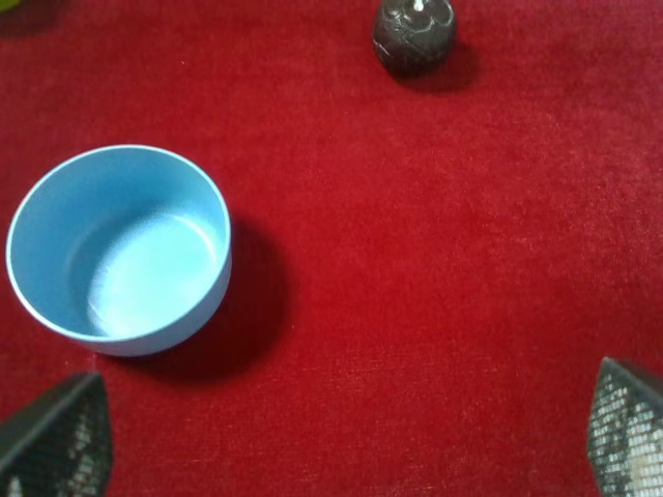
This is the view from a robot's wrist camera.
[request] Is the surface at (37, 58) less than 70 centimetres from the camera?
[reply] yes
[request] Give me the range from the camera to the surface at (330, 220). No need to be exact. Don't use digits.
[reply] forty-one centimetres
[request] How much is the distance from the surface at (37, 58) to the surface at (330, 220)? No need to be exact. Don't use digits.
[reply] twenty-four centimetres
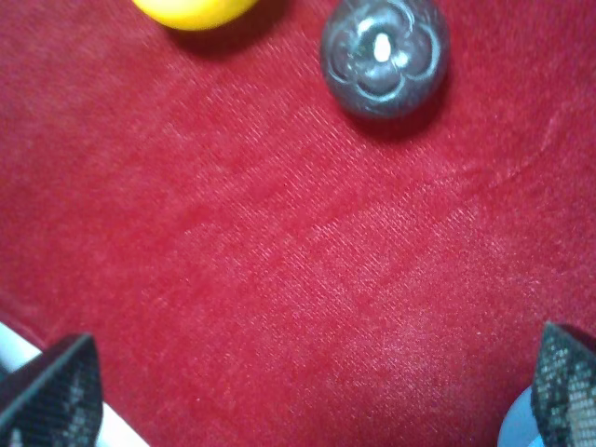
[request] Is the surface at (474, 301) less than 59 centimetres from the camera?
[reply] yes
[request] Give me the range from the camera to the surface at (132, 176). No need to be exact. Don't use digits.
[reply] thirty-two centimetres
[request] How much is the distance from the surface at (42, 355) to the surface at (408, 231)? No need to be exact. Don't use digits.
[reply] twenty-three centimetres
